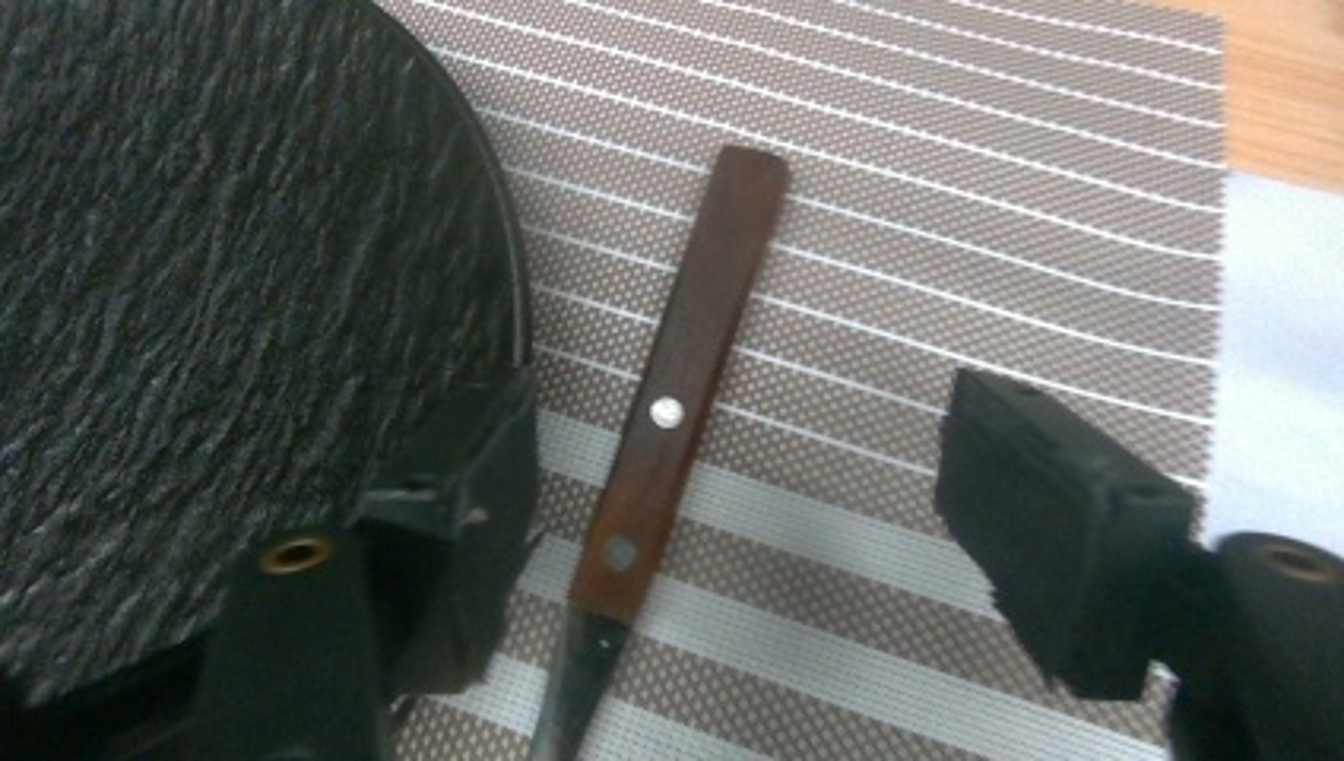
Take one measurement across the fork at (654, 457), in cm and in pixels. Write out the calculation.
Real size ≈ 1.3 cm
Edges: (619, 446), (688, 469)
Size in the image = √((688 − 619)² + (469 − 446)²) = 73 px
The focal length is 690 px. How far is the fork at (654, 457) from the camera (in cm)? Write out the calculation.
Distance = focal length × real size ÷ size in the image = 690 × 1.3 ÷ 73 = 12.3 cm
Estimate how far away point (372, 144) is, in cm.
13.3
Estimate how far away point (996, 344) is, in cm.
13.7
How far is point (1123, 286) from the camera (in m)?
0.140
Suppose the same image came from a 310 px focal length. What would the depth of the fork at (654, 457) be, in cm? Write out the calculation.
Distance = focal length × real size ÷ size in the image = 310 × 1.3 ÷ 73 = 5.5 cm
